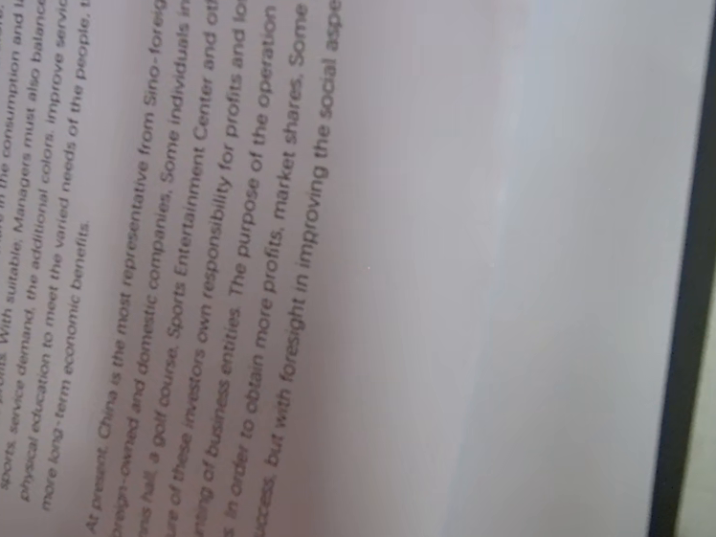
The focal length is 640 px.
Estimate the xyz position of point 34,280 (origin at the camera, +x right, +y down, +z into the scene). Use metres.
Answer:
(-0.071, 0.002, 0.140)

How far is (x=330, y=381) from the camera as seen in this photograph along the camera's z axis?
0.115 metres

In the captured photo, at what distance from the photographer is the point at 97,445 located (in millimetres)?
137

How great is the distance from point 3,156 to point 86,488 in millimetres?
71

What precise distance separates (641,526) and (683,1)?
0.236 feet

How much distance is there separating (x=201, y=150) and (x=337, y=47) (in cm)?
3.2

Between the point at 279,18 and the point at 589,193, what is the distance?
59 millimetres

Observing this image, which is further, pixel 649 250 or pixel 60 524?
pixel 60 524

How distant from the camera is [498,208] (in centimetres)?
10.1

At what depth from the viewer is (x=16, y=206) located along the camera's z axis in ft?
0.458

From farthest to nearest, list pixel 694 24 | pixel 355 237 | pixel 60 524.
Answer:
pixel 60 524 > pixel 355 237 > pixel 694 24

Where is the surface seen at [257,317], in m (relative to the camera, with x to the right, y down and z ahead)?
(-0.019, 0.008, 0.120)

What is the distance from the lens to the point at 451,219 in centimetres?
10.4

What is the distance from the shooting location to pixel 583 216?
0.319ft

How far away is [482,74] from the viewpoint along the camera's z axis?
10.0 cm

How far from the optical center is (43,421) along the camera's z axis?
14.2 centimetres

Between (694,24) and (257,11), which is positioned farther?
(257,11)
